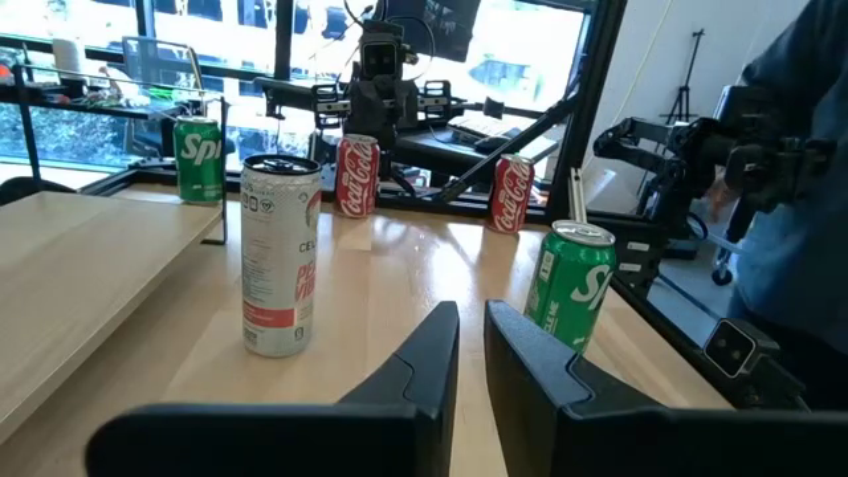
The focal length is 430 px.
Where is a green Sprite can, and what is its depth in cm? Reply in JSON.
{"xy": [575, 266], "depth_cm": 35.7}
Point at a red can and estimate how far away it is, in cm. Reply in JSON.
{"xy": [358, 160], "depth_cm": 63.7}
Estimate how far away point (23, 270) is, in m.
0.33
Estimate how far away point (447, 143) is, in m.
1.09
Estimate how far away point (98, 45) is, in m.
2.69
